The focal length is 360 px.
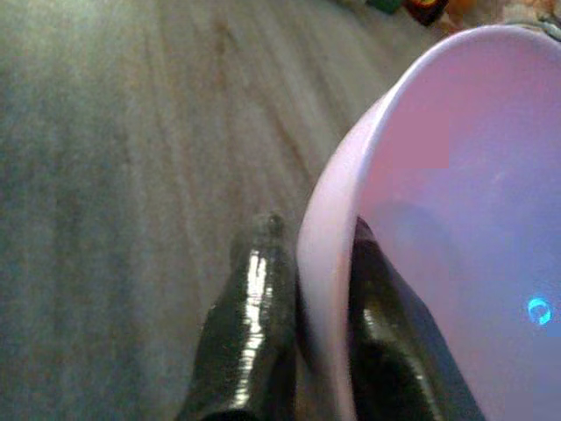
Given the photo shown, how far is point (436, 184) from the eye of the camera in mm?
138

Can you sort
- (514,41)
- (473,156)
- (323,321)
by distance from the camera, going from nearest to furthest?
(323,321) → (514,41) → (473,156)

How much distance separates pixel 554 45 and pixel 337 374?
9.6 centimetres

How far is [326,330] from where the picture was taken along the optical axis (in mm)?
62

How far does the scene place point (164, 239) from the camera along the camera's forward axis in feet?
0.368

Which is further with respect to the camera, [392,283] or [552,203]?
[552,203]

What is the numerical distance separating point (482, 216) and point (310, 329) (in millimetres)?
115

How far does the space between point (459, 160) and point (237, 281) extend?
109mm

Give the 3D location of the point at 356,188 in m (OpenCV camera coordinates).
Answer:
(0.014, -0.003, 0.064)

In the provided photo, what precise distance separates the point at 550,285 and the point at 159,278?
158 millimetres

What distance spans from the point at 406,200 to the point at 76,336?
0.116m

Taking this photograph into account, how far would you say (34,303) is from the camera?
0.290ft

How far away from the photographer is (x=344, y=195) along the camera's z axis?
2.61 inches

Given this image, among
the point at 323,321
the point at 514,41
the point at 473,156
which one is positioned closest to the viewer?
the point at 323,321

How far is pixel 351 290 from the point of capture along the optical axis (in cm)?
6.3

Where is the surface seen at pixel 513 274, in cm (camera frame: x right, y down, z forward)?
(10.1, 3.0, 15.1)

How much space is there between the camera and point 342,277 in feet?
0.202

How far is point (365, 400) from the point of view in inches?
2.22

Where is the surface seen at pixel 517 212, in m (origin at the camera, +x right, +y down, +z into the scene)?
(0.100, 0.003, 0.148)

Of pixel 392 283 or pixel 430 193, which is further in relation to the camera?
pixel 430 193

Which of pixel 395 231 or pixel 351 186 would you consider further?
pixel 395 231

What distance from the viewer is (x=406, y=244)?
0.458 ft

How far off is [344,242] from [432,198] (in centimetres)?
9.2
